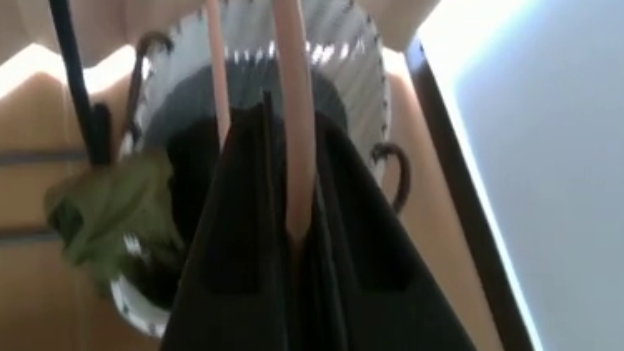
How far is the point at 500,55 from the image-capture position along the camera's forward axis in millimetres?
1027

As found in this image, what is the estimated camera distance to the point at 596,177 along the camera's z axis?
2.907ft

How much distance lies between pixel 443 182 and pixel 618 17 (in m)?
0.468

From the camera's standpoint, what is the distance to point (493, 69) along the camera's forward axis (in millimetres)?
1048

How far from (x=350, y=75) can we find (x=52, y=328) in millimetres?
674

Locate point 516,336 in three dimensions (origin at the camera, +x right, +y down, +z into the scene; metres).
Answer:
(0.373, 0.298, 1.077)

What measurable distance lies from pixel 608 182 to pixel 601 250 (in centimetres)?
10.8

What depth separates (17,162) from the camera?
3.238 ft

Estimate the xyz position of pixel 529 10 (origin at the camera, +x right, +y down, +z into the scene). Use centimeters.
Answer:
(36.5, -28.0, 95.7)

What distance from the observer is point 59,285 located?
947 millimetres

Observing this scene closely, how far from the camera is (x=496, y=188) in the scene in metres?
1.075

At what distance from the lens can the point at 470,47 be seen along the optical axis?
1.094 meters

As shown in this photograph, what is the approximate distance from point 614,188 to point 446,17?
1.552ft

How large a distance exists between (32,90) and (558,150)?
97.6 cm

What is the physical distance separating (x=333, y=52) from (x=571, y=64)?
373 mm

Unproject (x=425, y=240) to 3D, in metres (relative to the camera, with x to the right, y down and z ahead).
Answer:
(0.221, 0.129, 1.139)

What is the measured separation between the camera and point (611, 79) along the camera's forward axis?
2.760 feet

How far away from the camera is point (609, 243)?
2.899ft
